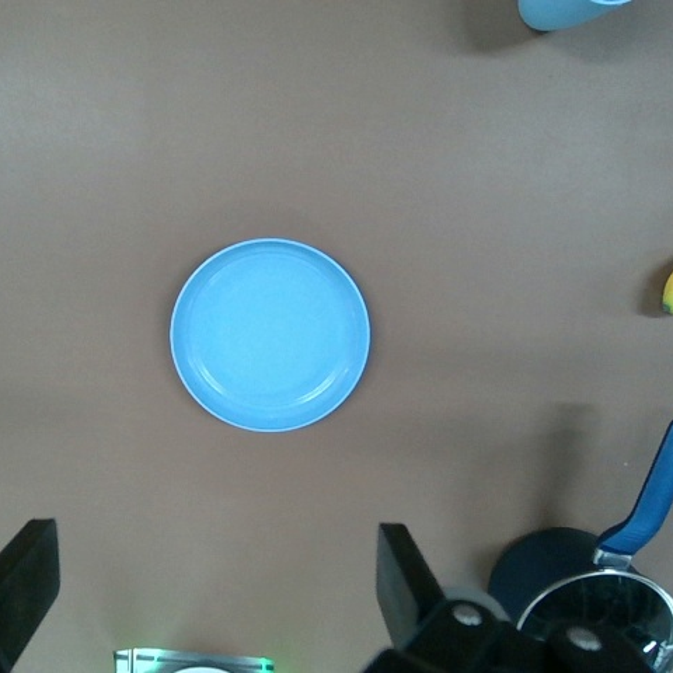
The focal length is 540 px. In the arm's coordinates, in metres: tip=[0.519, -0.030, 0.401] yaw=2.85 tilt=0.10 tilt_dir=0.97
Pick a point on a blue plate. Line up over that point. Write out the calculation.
Blue plate: pixel (269, 321)
Spot straight below the gripper: (256, 314)
Error right in the picture ≈ 0.014 m
Error up in the picture ≈ -0.008 m
Picture right, in the arm's axes = (cos(yaw), sin(yaw)) = (cos(2.85), sin(2.85)) = (-0.958, 0.287)
Picture up, in the arm's axes = (-sin(yaw), cos(yaw)) = (-0.287, -0.958)
Move = error right × picture right + error up × picture up = 0.014 × (-0.958, 0.287) + (-0.008) × (-0.287, -0.958) = (-0.011, 0.012) m
New position = tip + move = (0.519, -0.030) + (-0.011, 0.012) = (0.508, -0.018) m
Length of the move = √((-0.011)² + 0.012²) = 0.016 m
Lined up before the move (within 0.02 m)? 0.016 < 0.02, so yes
